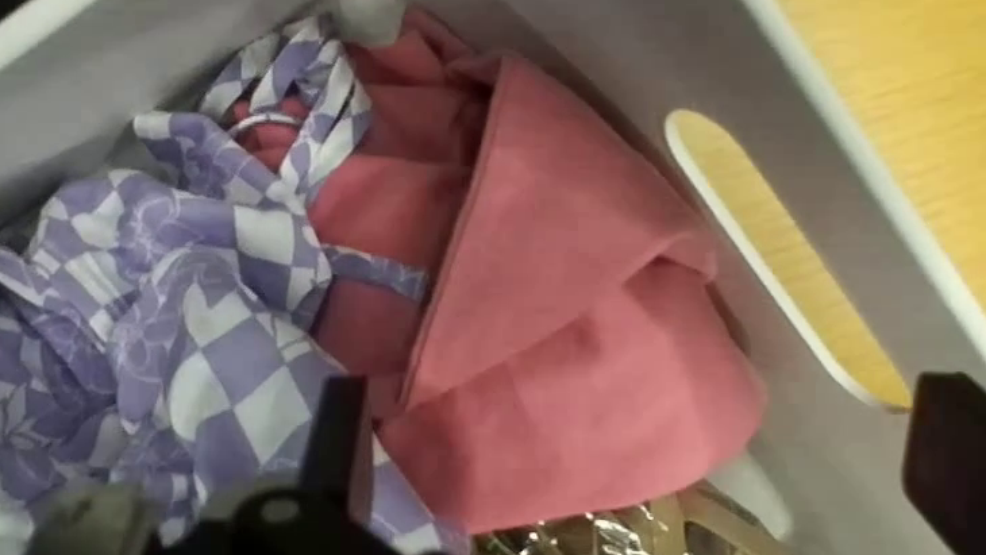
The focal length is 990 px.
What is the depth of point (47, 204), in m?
0.255
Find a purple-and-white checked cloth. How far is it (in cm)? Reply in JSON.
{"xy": [95, 355], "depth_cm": 24.0}
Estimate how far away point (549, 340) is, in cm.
25.2
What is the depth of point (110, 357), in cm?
23.6
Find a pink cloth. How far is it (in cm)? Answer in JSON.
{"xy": [569, 392], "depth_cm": 25.4}
